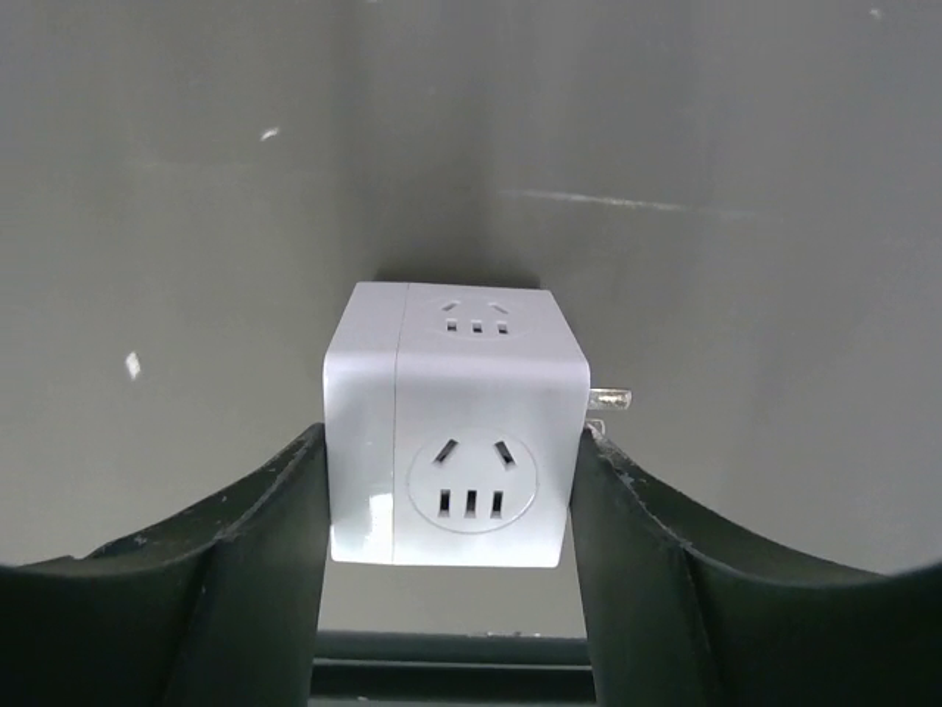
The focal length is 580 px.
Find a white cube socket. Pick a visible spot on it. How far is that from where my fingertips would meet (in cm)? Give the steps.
Where the fingertips would meet: pixel (456, 436), depth ≈ 14.9 cm
White cube socket: pixel (457, 386), depth ≈ 12.2 cm
Forward = object depth - fingertip depth = 12.2 - 14.9 = -2.7 cm
Right of the fingertips ≈ 0.1 cm
Down from the fingertips ≈ -1.4 cm
Distance = √(forward² + right² + down²) = √((-2.7)² + 0.1² + (-1.4)²) = 3.0 cm
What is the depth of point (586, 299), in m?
0.186
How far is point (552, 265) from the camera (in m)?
0.181
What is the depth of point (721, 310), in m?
0.188
